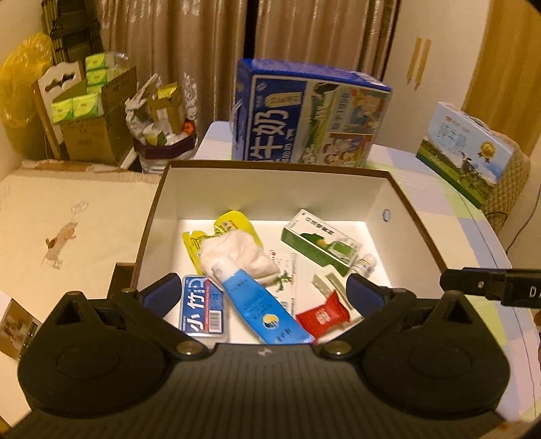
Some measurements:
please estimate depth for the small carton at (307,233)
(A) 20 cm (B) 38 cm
B
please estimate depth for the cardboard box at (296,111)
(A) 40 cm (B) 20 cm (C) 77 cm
A
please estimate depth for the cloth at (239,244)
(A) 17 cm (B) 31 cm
B
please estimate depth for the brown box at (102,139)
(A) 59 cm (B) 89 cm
B
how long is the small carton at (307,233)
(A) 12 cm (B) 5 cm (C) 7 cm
A
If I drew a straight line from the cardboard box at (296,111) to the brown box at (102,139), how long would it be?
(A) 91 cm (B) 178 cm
A
